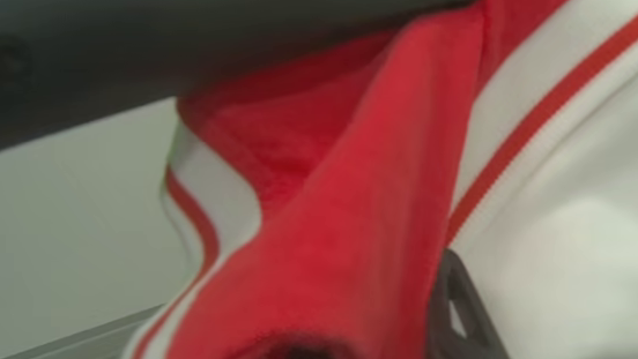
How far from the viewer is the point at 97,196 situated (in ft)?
2.319

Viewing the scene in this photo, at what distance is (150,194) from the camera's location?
73.1cm

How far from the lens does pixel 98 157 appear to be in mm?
695

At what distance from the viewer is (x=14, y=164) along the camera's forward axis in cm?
65.9

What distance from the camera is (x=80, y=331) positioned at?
29.53 inches

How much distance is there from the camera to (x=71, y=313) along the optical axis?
73.7 centimetres
